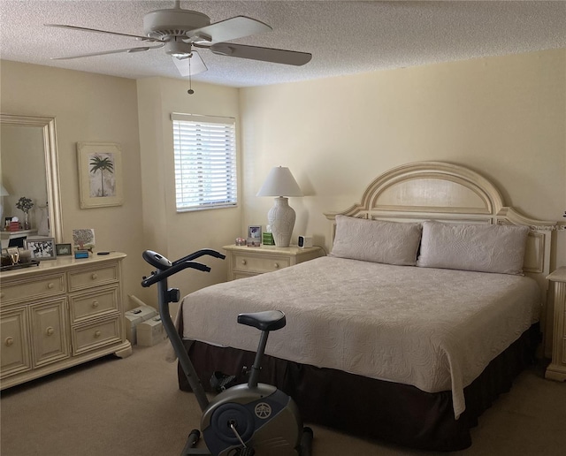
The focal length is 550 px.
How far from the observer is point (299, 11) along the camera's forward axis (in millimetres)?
2934

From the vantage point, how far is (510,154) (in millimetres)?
4336

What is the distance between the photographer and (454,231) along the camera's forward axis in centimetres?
436

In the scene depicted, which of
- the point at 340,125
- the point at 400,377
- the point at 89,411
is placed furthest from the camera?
the point at 340,125

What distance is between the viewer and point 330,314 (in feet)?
10.2

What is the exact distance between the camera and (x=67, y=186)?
4.58m

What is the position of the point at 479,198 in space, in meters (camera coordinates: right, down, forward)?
(1.58, -0.24, 4.45)

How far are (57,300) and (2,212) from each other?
788 mm

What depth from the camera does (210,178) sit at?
5613 mm

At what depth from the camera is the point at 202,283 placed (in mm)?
5555

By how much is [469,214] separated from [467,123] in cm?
74

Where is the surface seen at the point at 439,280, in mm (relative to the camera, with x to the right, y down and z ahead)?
(1114, 375, 3957)

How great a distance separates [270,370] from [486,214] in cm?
226

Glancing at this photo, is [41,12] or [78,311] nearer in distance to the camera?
[41,12]

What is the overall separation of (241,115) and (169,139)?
102 centimetres

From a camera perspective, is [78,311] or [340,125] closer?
[78,311]

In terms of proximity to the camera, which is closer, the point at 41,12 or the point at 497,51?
the point at 41,12

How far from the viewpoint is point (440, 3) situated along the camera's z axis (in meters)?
2.81

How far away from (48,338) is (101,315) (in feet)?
1.52

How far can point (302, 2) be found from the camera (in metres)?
2.77

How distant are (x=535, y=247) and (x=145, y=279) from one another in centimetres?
293

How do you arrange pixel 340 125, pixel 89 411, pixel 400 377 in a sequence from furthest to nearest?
pixel 340 125
pixel 89 411
pixel 400 377

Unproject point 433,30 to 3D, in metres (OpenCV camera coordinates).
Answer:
(0.92, -1.21, 3.39)
